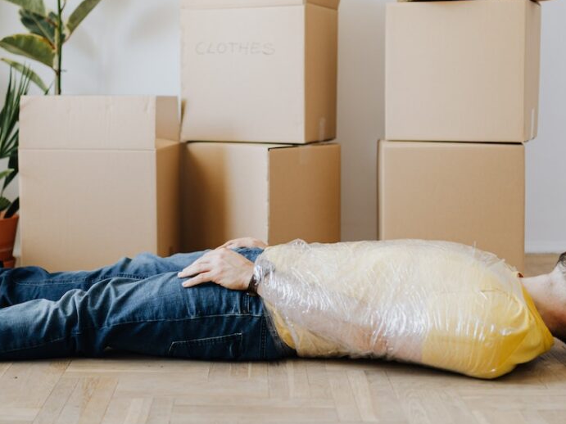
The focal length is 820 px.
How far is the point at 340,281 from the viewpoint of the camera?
5.53 ft

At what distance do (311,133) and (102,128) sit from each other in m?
0.65

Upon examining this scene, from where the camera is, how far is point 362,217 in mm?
3069

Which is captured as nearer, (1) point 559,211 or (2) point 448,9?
(2) point 448,9

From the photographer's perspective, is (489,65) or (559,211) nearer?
(489,65)

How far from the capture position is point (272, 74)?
8.09 feet

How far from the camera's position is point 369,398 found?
157cm

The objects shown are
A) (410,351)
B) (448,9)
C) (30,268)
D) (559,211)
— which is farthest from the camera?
(559,211)

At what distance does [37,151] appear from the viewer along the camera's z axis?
2354 millimetres

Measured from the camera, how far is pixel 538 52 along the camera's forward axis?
255 cm

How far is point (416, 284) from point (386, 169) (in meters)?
0.80

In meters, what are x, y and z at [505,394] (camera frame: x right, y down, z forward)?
(0.42, 0.35, 1.60)

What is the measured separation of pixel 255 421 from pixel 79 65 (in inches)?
76.2

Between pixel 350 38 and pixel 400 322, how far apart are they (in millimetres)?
1601

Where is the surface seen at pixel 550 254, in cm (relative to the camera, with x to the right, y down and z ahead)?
(98, 15, 308)

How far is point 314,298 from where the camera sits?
5.51ft

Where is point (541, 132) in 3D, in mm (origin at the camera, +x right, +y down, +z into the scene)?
(954, -296, 3069)

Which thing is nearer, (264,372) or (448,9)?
(264,372)

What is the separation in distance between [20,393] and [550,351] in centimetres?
114

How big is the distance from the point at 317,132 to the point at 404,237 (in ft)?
1.51

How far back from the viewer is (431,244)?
179 cm

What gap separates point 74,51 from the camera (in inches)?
118

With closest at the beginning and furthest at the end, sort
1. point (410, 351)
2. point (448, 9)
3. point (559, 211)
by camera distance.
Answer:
1. point (410, 351)
2. point (448, 9)
3. point (559, 211)
